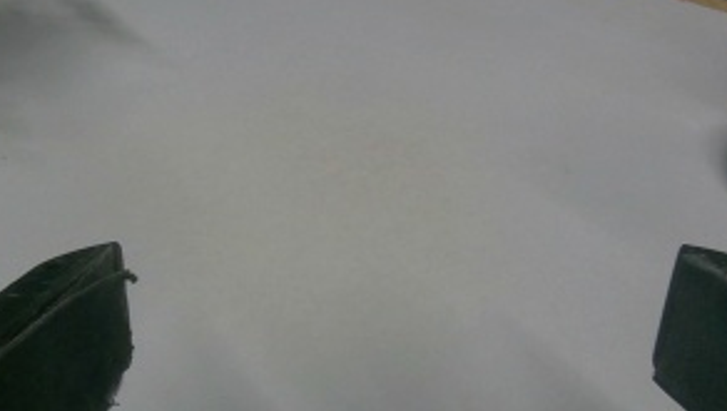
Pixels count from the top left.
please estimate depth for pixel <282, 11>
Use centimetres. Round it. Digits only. 38
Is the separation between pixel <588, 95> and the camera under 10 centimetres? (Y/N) N
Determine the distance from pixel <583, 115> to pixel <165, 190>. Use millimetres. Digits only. 205
